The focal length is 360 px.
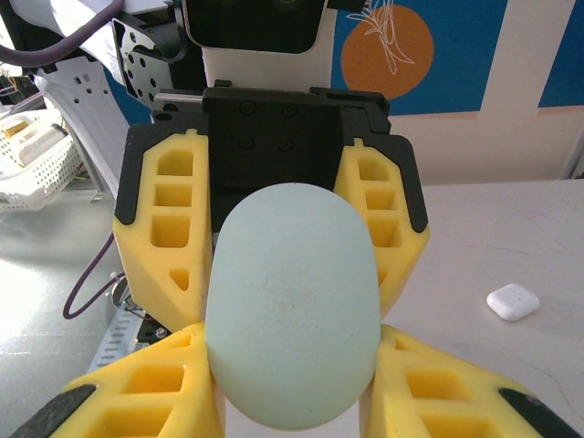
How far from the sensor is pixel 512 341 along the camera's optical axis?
44.0 cm

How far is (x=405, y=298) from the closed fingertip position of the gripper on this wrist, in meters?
0.447

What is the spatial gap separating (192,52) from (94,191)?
68.4 centimetres

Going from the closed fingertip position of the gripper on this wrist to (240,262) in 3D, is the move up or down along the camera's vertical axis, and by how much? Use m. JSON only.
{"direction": "up", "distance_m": 0.023}

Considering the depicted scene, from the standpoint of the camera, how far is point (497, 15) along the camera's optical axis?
1.936 feet

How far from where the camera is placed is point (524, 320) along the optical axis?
46.2 cm

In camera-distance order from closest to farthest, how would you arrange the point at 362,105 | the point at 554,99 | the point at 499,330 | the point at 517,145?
the point at 362,105
the point at 499,330
the point at 554,99
the point at 517,145

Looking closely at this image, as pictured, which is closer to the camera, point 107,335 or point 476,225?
point 107,335

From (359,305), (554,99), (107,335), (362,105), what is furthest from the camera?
(554,99)

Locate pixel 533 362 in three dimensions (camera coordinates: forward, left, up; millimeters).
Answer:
(417, -286, -169)

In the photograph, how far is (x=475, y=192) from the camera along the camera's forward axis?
2.276 feet

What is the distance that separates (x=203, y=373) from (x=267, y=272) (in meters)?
0.026

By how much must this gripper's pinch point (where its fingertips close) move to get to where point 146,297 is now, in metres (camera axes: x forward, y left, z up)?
(0.007, 0.042, 0.011)

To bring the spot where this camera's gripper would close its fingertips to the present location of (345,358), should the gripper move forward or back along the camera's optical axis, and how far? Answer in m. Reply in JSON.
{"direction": "back", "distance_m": 0.018}

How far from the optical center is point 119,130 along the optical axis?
0.412 meters

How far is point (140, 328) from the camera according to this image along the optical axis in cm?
48.5

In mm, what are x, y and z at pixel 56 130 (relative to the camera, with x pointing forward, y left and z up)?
(815, 537, 204)

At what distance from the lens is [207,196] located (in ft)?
0.356

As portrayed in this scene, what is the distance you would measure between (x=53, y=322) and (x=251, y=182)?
1.689ft

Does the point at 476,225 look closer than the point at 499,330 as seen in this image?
No

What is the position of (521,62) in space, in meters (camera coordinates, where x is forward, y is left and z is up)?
(0.633, -0.413, 0.279)

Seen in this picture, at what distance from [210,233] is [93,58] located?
37.9 centimetres

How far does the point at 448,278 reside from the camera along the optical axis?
1.731ft

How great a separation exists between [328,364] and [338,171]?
0.073 metres

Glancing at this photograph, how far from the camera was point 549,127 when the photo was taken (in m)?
0.706

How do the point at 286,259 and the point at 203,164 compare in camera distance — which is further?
the point at 203,164

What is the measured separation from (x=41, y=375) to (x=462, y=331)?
1.773 feet
